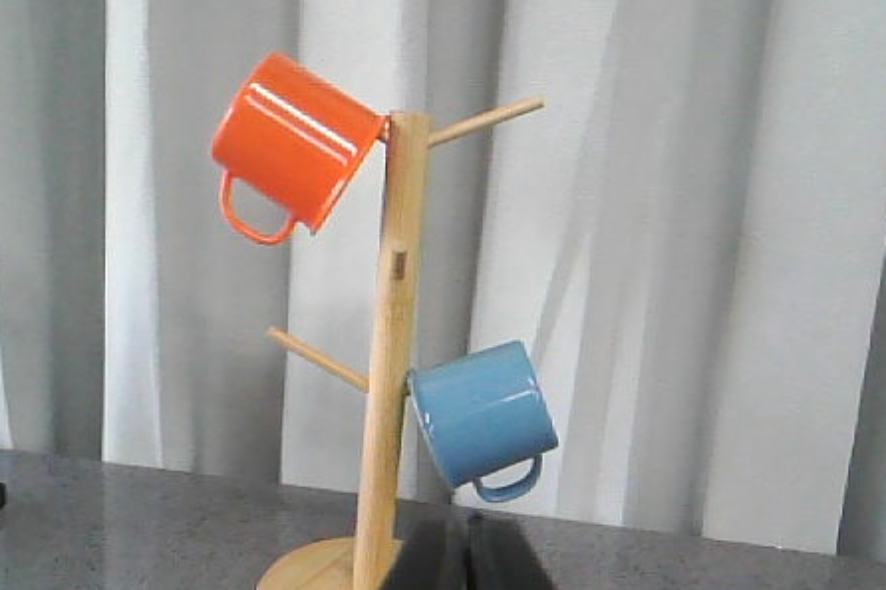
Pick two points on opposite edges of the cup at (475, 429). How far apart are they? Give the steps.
Real size ≈ 6.7 cm
Endpoints: (427, 446), (544, 407)
Apparent size = √((544 - 427)² + (446 - 407)²) = 123 px
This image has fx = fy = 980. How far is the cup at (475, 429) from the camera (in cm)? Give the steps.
Distance = focal length × real size / apparent size = 980 × 6.7 / 123 = 53.4 cm
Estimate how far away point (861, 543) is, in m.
0.72
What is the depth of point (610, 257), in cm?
65.3
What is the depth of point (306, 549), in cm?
61.8
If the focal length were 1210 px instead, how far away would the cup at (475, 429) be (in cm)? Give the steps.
Distance = focal length × real size / apparent size = 1210 × 6.7 / 123 = 65.9 cm
